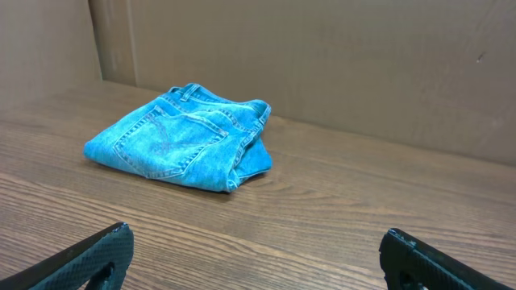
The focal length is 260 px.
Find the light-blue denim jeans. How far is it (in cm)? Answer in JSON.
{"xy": [185, 142], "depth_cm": 39.8}
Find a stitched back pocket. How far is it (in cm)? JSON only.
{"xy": [165, 140], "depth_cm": 38.7}
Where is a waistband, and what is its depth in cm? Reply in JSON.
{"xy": [194, 93], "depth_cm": 50.5}
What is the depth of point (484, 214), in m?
0.404
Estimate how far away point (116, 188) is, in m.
0.345
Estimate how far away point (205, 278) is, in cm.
25.6
